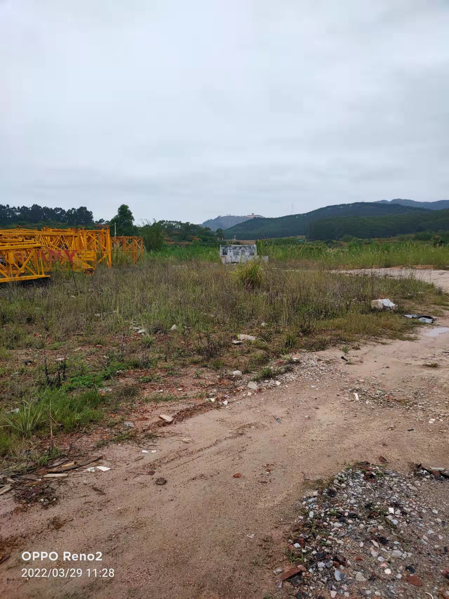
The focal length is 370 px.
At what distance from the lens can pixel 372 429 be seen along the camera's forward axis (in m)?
3.05

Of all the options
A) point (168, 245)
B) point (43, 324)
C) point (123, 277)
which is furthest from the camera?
point (168, 245)

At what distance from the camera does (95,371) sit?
4219mm

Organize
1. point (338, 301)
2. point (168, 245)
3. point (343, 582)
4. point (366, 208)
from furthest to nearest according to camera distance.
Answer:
1. point (366, 208)
2. point (168, 245)
3. point (338, 301)
4. point (343, 582)

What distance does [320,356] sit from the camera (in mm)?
4832

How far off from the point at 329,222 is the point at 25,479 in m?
45.0

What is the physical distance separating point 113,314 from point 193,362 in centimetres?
266

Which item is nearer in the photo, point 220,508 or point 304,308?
point 220,508

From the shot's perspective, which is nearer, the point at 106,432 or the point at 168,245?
the point at 106,432

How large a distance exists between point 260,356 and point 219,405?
1326mm

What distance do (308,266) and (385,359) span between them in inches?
297

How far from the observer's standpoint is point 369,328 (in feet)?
19.6

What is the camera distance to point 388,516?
2061mm

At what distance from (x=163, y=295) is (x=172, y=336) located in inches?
88.2

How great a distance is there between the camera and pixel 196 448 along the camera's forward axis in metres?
2.77

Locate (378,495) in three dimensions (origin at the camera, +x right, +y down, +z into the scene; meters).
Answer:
(0.92, 1.17, 2.23)

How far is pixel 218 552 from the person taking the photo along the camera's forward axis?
5.97ft

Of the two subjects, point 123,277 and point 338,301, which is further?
point 123,277

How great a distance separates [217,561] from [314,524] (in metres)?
0.57

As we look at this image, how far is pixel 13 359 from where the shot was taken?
15.1 feet

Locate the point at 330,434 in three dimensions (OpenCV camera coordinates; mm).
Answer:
(844, 1081, 2973)

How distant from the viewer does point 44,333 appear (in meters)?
5.68

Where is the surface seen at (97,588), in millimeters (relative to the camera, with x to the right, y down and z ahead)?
(-555, 1265, 1629)
